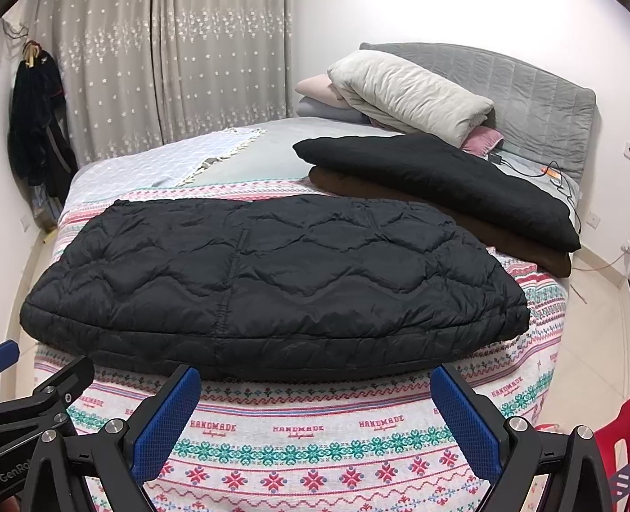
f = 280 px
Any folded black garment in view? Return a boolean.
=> true
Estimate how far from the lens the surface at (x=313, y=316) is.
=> about 0.21 m
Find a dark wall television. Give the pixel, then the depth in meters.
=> The camera can't see the dark wall television from here.
